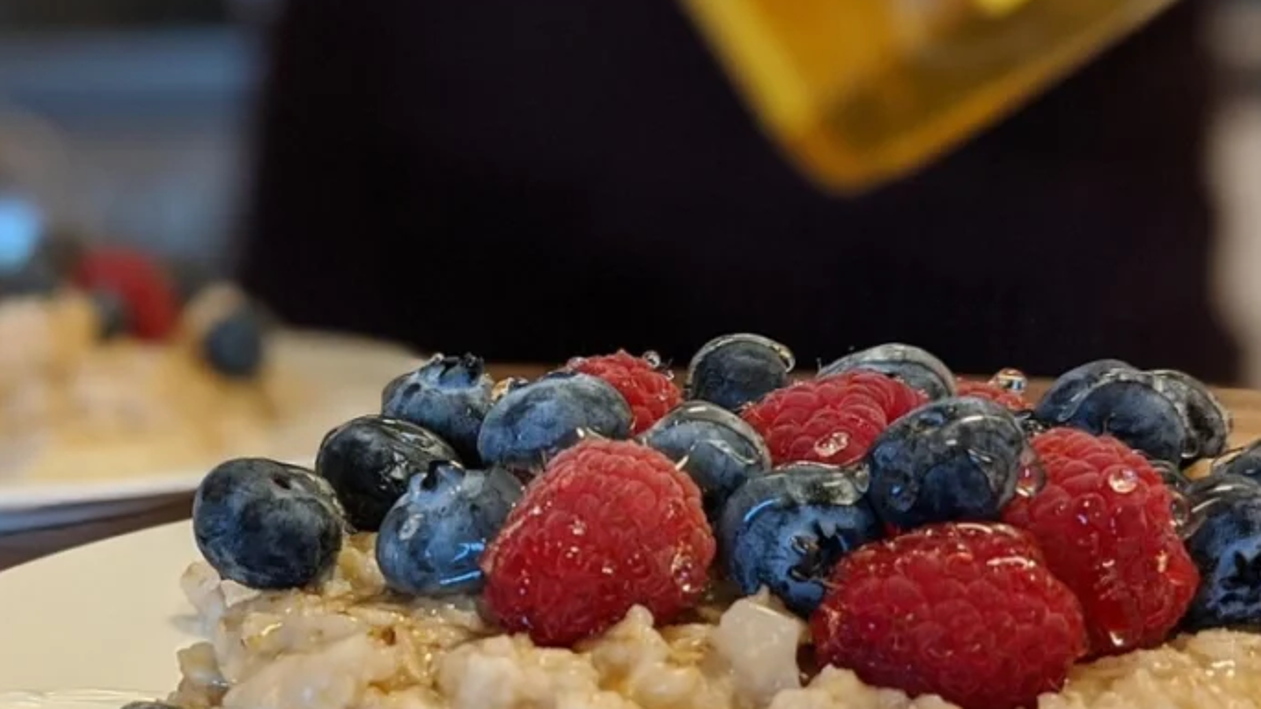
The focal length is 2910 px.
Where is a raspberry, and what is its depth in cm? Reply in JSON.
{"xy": [952, 617], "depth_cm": 23.6}
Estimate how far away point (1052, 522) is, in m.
0.248
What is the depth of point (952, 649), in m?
0.235
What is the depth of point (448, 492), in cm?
25.7
